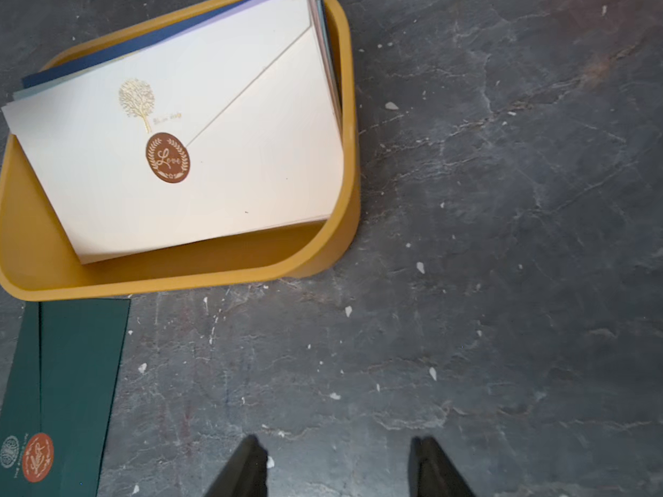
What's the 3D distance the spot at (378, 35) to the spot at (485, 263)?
16.6 centimeters
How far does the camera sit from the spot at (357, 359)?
21.4 centimeters
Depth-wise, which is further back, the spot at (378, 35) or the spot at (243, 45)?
the spot at (378, 35)
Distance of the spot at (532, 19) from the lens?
22.0 centimeters
